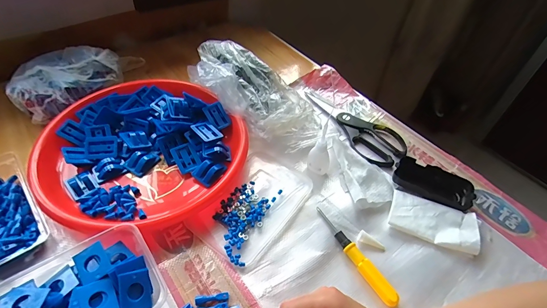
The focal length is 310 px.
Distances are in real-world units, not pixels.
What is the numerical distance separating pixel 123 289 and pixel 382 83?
1531mm

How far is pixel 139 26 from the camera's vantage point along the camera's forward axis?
715mm

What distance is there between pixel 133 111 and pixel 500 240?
585mm

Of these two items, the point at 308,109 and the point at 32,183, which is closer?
the point at 32,183

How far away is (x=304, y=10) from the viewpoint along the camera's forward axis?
1.41m

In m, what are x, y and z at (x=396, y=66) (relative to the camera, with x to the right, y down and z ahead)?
(0.593, -0.423, 1.471)

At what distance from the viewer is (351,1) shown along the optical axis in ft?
4.27

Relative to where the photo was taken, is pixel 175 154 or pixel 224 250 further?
pixel 175 154

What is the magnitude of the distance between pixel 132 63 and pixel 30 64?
0.17 meters

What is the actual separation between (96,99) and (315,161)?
388 millimetres

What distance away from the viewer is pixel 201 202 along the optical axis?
42.7cm

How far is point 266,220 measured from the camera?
41.9 centimetres

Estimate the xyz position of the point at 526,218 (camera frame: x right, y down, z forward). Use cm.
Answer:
(37.4, 9.6, 45.2)

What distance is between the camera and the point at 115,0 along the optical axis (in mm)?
670

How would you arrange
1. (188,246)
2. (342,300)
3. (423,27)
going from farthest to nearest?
(423,27), (188,246), (342,300)

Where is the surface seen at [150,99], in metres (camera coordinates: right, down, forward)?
(-0.214, -0.095, 0.530)

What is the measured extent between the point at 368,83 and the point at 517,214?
123.1 cm

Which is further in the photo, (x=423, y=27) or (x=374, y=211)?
(x=423, y=27)

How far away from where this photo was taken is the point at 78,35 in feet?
2.12

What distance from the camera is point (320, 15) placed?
1397 mm

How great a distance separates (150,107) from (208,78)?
0.14 meters

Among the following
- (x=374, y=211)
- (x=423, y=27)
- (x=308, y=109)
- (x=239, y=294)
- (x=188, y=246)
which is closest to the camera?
(x=239, y=294)

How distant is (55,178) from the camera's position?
0.42m
